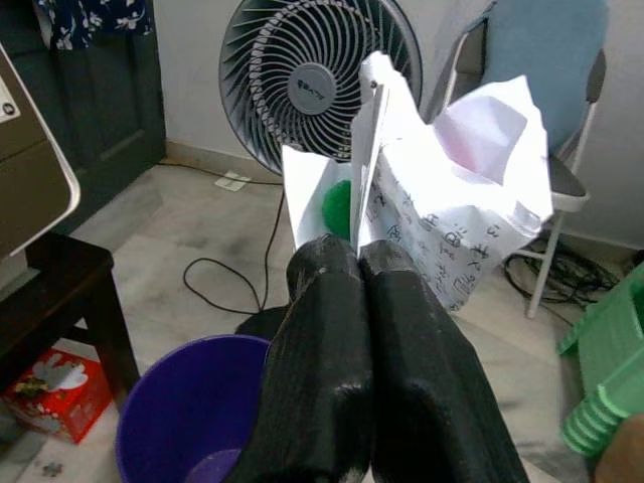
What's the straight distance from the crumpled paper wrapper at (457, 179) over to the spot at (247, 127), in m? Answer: 0.483m
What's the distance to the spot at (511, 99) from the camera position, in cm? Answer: 11.3cm
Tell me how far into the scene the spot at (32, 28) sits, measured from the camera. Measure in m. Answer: 0.942m
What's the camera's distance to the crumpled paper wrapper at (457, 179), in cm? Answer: 10.9cm
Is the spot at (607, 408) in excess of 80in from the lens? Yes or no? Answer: no
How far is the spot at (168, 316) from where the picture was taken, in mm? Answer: 1016mm
